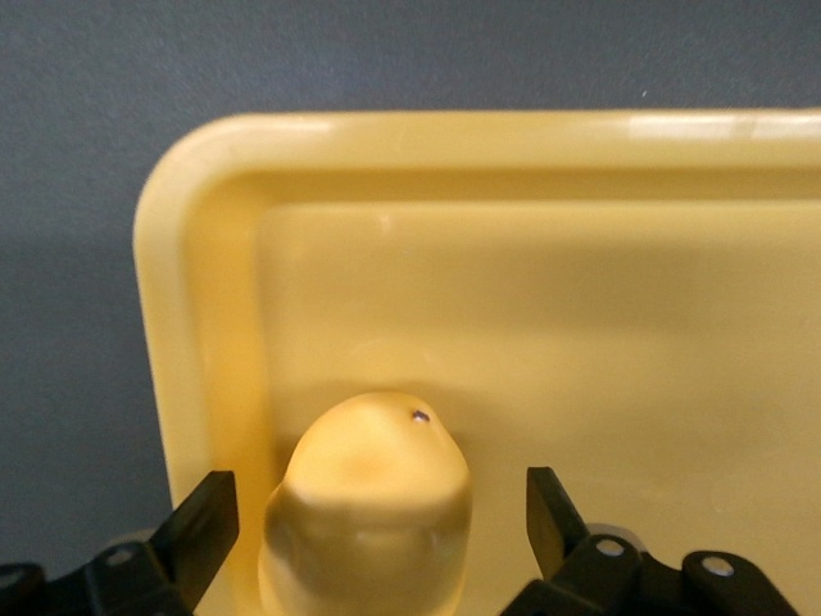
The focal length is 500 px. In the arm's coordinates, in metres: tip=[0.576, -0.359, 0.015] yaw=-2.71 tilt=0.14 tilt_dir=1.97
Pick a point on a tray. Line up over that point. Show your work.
Tray: at (592, 285)
Going straight down, the gripper lands at: (383, 501)
Offset right in the picture ≈ 0.069 m
Offset up in the picture ≈ 0.069 m
Picture right, in the arm's axes = (cos(yaw), sin(yaw)) = (cos(-2.71), sin(-2.71)) = (-0.908, -0.418)
Picture up, in the arm's axes = (-sin(yaw), cos(yaw)) = (0.418, -0.908)
Move = offset right × picture right + offset up × picture up = 0.069 × (-0.908, -0.418) + 0.069 × (0.418, -0.908) = (-0.034, -0.091) m
Target = tip + move = (0.576, -0.359) + (-0.034, -0.091) = (0.542, -0.450) m
Distance to move = √((-0.034)² + (-0.091)²) = 0.097 m
Lined up to begin with (within 0.02 m)? 0.097 ≥ 0.02, so no
